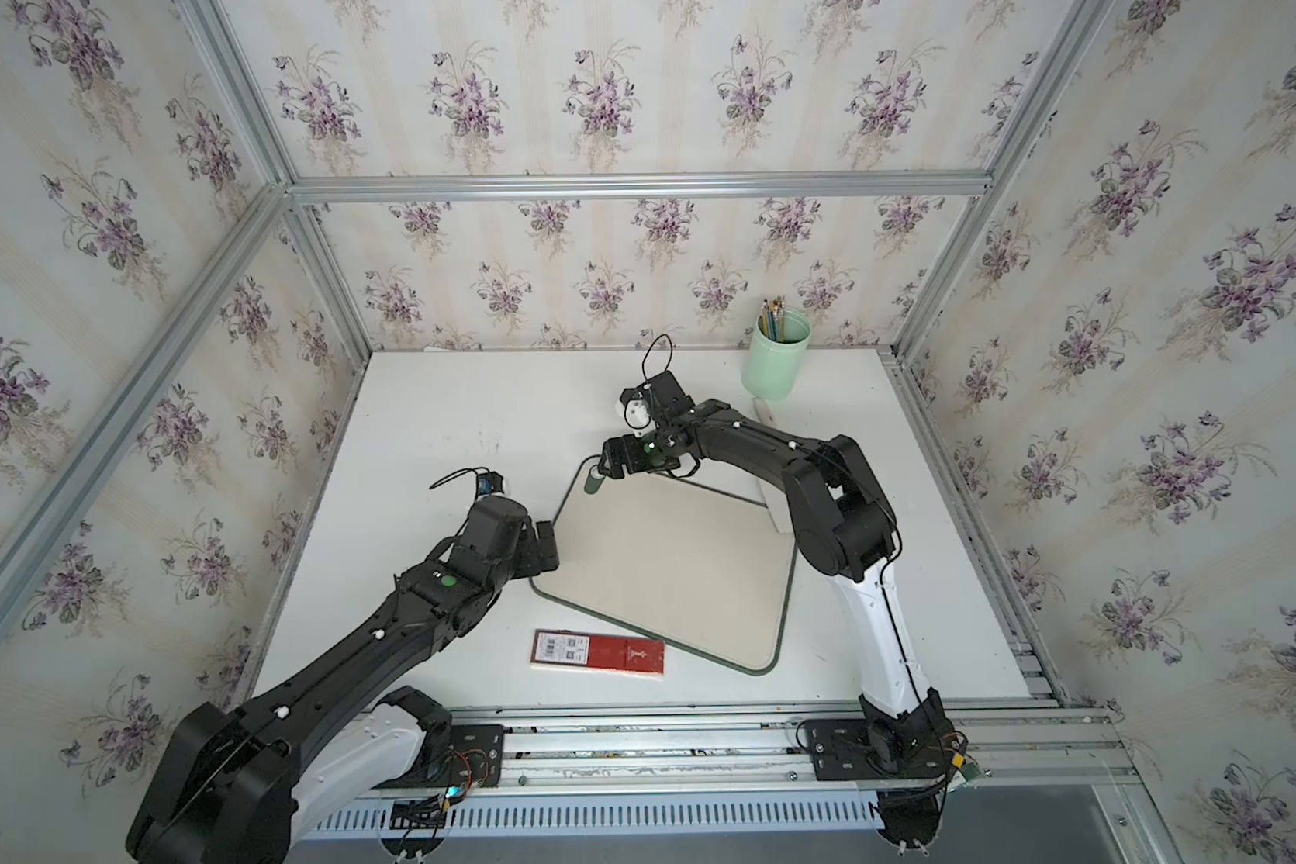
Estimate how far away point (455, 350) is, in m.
1.255
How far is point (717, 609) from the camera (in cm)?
86.4
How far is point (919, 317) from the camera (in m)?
1.191
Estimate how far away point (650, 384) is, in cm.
84.8
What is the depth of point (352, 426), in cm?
111.0
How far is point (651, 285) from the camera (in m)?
1.162
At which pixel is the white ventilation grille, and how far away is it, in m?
(468, 813), 0.710 m
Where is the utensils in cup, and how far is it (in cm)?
(772, 312), 105.0 cm
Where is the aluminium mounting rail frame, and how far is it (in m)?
(567, 749), 0.761 m
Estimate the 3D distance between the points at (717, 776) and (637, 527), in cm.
35.3
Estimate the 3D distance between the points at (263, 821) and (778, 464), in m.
0.532
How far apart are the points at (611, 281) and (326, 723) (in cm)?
89.2
